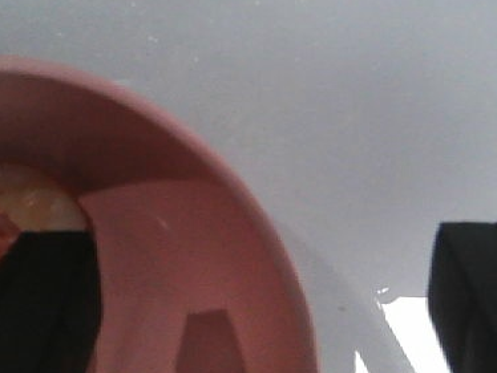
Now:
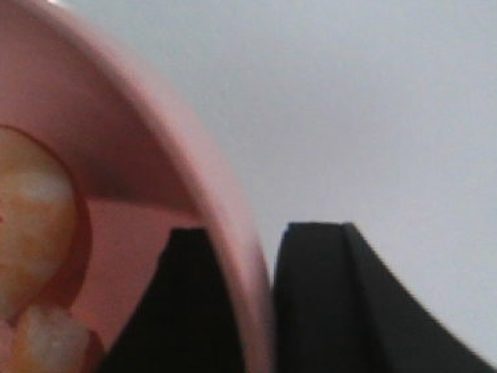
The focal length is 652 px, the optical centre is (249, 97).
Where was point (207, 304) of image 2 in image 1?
on the gripper
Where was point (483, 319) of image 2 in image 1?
[491, 77]
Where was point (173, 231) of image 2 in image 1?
on the gripper
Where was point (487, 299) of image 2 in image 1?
[496, 51]
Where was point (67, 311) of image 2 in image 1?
out of view
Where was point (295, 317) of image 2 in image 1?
on the gripper
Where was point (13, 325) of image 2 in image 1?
out of view
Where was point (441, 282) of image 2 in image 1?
[436, 33]
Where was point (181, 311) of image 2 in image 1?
on the gripper
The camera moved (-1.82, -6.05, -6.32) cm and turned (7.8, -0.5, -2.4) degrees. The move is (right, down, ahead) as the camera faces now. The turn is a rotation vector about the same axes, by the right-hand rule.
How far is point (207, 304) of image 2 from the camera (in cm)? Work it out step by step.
Match in image 1: it moves with the camera, so can't triangulate
Depth ≈ 8.8 cm
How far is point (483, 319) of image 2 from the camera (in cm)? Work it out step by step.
Match in image 1: (491, 77)
Lens distortion: small
Corrected for the turn = (491, 77) rotated by (-7.8, 0.5, 2.4) degrees = (498, 176)
Shift in y = 176 − 319 = -143 px
Pixels from centre = 176 − 97 = 79 px
Depth = (focal length × move down − pixels from centre × move ahead) ÷ shift = (652 × (-6.05) − 79 × (-6.32)) ÷ (-143) = (-3944.6 − (-499.28)) ÷ (-143) = -3445.32 ÷ (-143) = 24.1 cm
